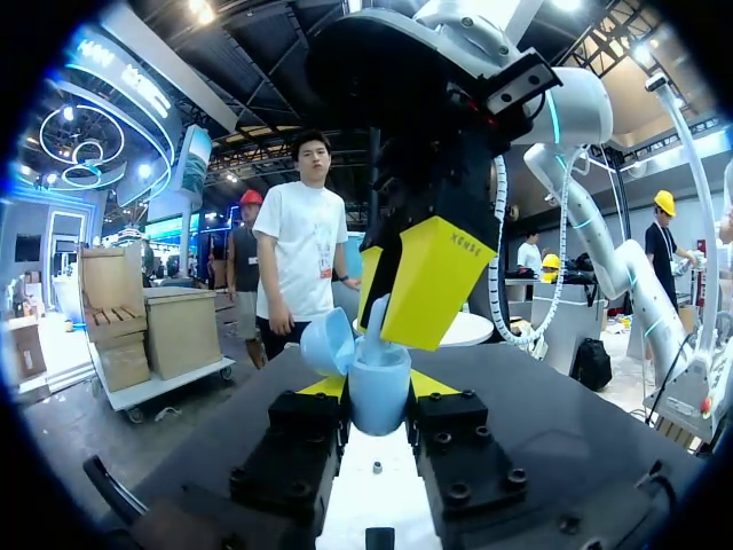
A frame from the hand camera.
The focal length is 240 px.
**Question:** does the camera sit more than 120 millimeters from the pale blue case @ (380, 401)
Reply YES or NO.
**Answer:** NO

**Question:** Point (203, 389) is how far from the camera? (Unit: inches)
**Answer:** 54.9 inches

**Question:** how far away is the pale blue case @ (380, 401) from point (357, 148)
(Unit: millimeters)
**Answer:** 5866 millimeters

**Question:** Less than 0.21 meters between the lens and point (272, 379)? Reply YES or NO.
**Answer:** NO

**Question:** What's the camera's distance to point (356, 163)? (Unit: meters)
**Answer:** 5.334 meters

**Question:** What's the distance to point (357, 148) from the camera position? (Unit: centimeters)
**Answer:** 502.6 centimeters

